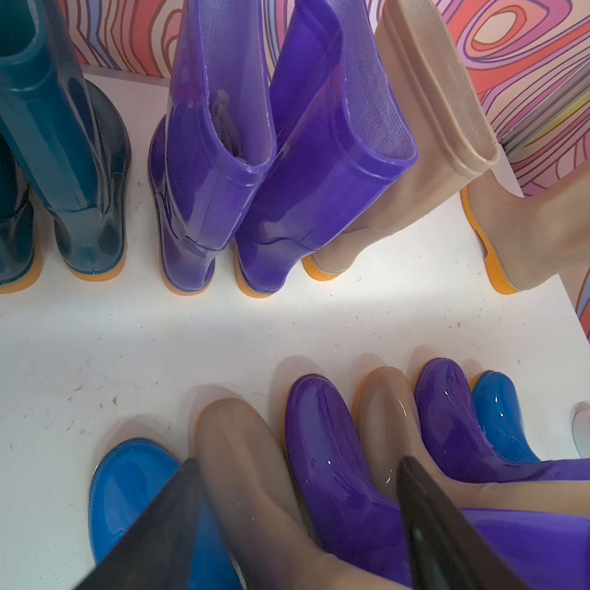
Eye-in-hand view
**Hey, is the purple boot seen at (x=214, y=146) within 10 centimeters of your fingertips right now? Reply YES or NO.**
NO

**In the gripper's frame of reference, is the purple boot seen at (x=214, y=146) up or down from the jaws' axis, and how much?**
7.5 centimeters up

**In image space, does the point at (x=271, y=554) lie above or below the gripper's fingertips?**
below

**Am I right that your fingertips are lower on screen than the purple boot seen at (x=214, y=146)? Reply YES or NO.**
YES

